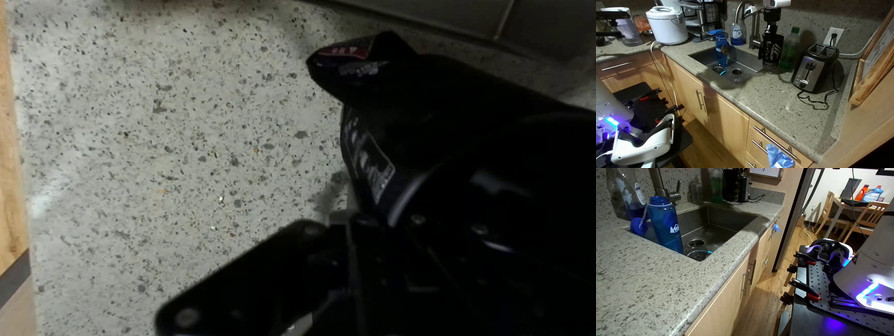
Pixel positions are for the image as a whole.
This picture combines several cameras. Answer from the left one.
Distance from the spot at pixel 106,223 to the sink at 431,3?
36.8 centimeters
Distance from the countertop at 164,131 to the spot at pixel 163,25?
9.2 centimeters
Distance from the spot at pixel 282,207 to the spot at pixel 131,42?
20.0 centimeters
